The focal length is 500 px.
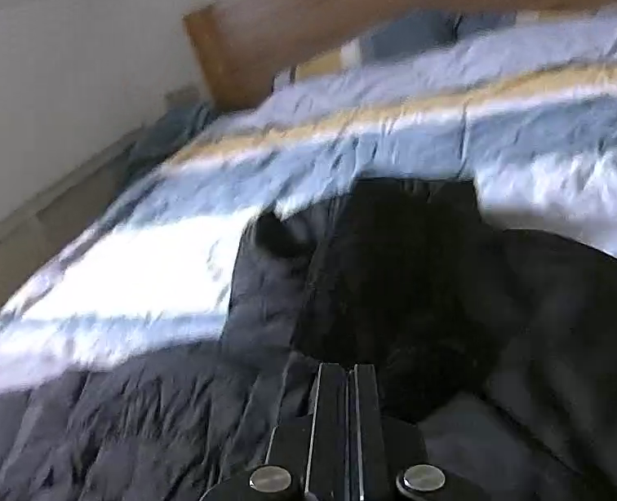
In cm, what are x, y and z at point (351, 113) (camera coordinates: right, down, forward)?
(11.2, -36.5, 130.7)

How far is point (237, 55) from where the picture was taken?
172.0 centimetres

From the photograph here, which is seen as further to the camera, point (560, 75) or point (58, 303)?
point (560, 75)

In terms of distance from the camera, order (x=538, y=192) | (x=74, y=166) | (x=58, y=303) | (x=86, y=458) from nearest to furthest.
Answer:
(x=86, y=458)
(x=538, y=192)
(x=58, y=303)
(x=74, y=166)

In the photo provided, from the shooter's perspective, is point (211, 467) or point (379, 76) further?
point (379, 76)

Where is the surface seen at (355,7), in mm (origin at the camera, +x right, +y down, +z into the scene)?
(145, -801, 1518)

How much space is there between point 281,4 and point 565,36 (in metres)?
0.949

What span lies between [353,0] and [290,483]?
5.500 feet

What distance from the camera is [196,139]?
1.560 m

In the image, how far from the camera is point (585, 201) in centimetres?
55.5

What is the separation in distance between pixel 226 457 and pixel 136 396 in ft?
0.456

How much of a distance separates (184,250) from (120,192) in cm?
114.2

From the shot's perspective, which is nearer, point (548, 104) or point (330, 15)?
point (548, 104)

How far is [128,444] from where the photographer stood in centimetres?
41.0

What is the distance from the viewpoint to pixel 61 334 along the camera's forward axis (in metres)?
0.749

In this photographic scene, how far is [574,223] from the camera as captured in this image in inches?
20.72

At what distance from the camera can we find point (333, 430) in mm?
96

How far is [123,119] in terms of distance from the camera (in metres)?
1.913

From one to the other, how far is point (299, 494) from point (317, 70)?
1632 mm

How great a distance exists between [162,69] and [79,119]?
1.277ft

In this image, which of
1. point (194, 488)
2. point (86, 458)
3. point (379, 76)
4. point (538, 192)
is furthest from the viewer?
point (379, 76)

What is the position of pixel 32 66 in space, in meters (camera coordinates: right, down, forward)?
(-0.987, -0.642, 1.499)

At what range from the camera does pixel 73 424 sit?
1.504ft
